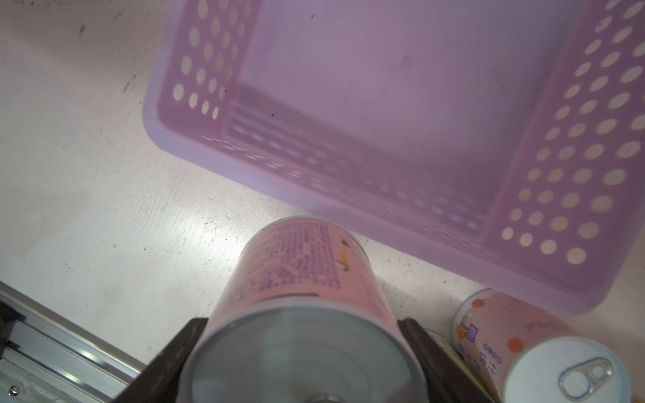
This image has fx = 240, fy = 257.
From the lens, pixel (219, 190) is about 20 centimeters away.
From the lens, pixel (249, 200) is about 21 centimeters away.
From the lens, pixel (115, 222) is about 21 centimeters away.
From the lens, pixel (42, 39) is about 19 centimeters away.
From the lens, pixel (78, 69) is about 19 centimeters away.
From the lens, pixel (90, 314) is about 21 centimeters away.
